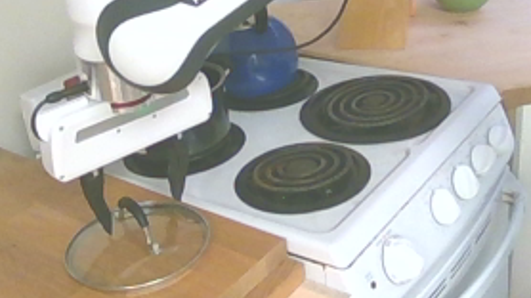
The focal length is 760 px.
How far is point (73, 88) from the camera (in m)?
0.786
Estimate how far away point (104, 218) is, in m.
0.858
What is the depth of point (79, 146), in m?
0.797
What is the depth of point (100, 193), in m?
0.842
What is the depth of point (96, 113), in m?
0.797
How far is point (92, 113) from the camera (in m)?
0.794
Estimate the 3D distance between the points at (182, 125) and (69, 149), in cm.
13.6
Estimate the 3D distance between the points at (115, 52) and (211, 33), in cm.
8.6
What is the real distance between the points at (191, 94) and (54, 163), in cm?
17.1
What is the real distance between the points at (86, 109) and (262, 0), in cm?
26.5
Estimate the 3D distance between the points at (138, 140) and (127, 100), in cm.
7.1
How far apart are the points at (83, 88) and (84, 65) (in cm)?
2.9
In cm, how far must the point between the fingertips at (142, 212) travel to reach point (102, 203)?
6.8
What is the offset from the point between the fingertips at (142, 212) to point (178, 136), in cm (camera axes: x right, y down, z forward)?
4.6, -9.3, -1.7
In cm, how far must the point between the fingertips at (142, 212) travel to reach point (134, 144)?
10.8
